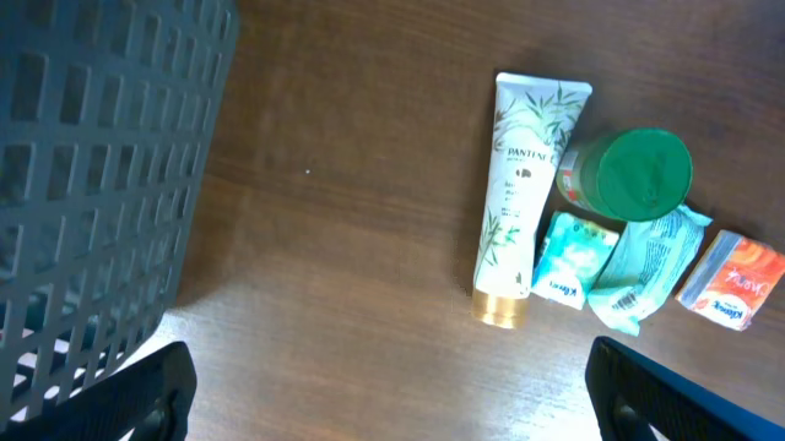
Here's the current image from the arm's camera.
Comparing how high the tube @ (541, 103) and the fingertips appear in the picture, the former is higher.
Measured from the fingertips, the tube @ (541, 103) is 292 mm away.
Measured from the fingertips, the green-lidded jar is 250 mm away.
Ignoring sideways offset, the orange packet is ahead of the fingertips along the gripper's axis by 210 mm.
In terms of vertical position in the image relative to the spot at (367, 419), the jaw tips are further up.
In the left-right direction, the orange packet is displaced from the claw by 289 mm right.
